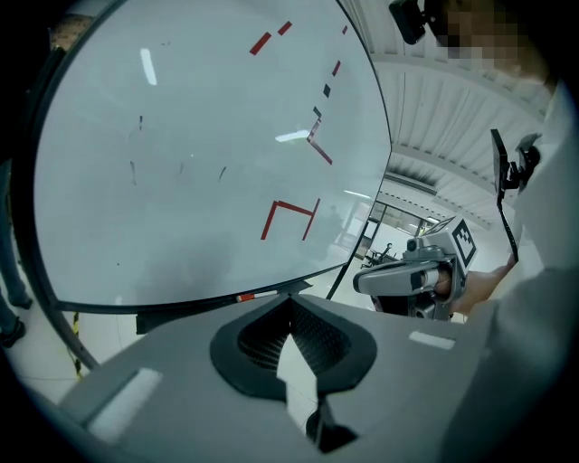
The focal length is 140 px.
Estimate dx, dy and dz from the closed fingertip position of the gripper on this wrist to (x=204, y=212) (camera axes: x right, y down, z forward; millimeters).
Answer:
(-128, -79, 65)

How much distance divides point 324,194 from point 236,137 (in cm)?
26.9

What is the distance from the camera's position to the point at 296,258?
39.2cm

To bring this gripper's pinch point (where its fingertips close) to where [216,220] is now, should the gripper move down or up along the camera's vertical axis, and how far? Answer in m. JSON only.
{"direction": "up", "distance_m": 0.068}

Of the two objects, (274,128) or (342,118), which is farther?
(342,118)

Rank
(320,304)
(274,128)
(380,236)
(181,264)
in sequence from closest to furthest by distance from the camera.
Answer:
(320,304)
(181,264)
(274,128)
(380,236)

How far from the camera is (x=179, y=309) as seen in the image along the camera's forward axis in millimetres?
183

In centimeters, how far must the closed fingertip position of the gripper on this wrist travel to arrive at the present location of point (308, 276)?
42.9

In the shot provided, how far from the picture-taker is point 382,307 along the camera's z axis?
0.517ft

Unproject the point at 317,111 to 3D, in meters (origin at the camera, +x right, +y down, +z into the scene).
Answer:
(0.061, -0.252, 0.234)

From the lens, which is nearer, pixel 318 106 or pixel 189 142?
pixel 189 142

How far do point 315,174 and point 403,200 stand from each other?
5.755 metres

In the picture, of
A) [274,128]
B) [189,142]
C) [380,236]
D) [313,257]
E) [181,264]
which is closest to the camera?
[189,142]

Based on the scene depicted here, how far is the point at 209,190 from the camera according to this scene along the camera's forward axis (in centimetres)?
16.8

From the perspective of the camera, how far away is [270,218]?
10.47 inches

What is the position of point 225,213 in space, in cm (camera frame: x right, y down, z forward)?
(-9.8, -2.5, 19.8)

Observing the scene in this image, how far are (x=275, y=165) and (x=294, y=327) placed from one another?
23.3cm

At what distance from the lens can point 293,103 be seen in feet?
0.629

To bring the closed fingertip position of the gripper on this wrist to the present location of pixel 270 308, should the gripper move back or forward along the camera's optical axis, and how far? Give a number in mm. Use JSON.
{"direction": "back", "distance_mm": 34}

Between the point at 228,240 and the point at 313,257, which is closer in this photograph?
the point at 228,240

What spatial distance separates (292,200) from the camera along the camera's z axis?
29.0 centimetres

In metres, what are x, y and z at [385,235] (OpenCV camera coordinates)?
(3.717, 0.223, 4.638)

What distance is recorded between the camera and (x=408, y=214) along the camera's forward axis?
14.056ft

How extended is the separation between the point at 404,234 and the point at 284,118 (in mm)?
6023

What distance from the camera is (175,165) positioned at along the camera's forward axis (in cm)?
12.7

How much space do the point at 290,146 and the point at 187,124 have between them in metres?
0.171

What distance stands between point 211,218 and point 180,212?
4.4 centimetres
